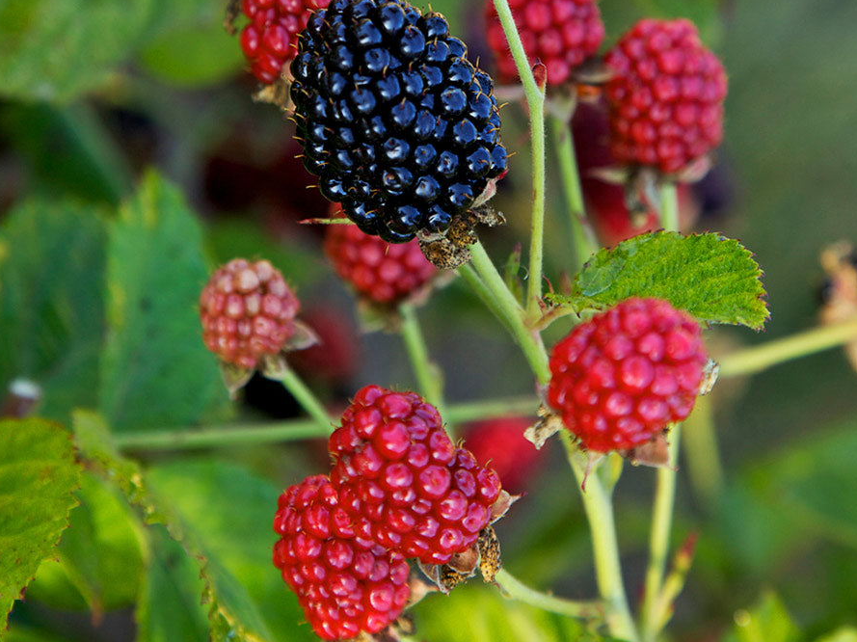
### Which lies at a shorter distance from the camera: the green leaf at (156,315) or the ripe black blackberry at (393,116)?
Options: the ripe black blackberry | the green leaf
the ripe black blackberry

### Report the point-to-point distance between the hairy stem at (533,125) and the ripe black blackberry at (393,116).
1.3 centimetres

